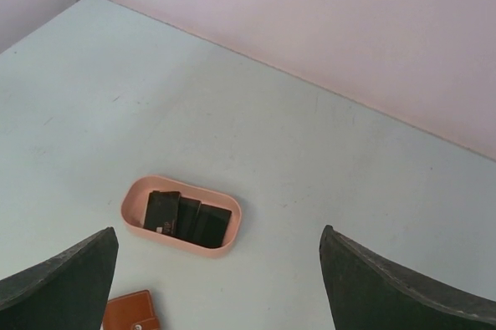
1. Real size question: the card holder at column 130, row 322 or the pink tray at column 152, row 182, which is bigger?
The pink tray.
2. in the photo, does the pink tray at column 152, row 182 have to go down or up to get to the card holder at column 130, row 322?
Down.
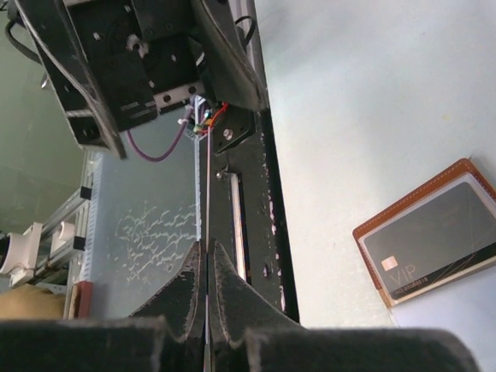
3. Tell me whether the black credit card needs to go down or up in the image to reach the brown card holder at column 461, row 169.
Up.
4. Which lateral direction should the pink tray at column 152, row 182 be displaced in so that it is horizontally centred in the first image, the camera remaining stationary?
Right.
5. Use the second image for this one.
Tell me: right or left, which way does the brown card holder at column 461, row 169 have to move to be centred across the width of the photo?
Left.
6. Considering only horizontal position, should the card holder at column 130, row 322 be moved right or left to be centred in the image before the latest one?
Right.
